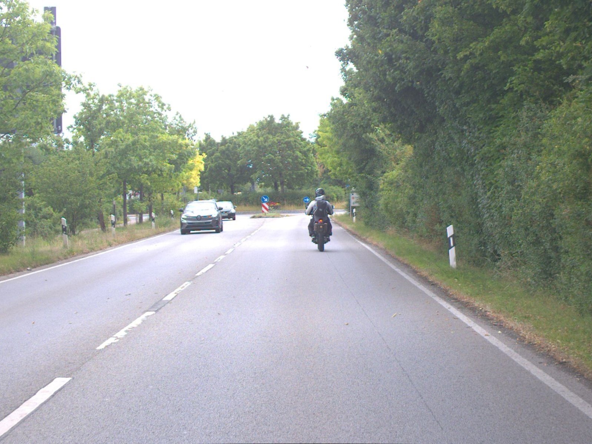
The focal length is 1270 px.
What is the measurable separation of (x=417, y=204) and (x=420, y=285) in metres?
18.8

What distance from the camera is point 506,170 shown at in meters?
21.3

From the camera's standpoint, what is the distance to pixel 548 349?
12.6 m

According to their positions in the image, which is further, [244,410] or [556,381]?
[556,381]

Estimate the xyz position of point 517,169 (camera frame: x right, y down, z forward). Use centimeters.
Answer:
(341, -80, 1944)

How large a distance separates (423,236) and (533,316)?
20725mm

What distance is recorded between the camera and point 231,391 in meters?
9.80

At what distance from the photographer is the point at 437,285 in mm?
21723

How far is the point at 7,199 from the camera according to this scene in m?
34.2

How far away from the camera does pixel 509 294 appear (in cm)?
1890

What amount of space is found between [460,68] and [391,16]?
9.79ft

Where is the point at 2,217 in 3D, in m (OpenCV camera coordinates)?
(-7.92, -0.12, 34.26)

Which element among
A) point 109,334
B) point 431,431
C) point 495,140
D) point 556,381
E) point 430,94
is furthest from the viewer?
point 430,94

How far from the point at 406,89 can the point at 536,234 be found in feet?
37.0

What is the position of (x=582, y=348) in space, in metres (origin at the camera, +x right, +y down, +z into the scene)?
(2.80, 1.22, 12.36)

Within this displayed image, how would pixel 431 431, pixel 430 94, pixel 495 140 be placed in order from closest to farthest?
pixel 431 431 → pixel 495 140 → pixel 430 94

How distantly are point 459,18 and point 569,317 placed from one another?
6.19 m

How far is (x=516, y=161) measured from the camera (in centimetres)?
2005

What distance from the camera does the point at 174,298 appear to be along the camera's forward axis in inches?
724

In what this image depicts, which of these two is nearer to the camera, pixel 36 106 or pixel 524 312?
pixel 524 312

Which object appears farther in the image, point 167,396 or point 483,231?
point 483,231

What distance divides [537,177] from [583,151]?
3.74m

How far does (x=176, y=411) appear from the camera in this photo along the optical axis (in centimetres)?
884
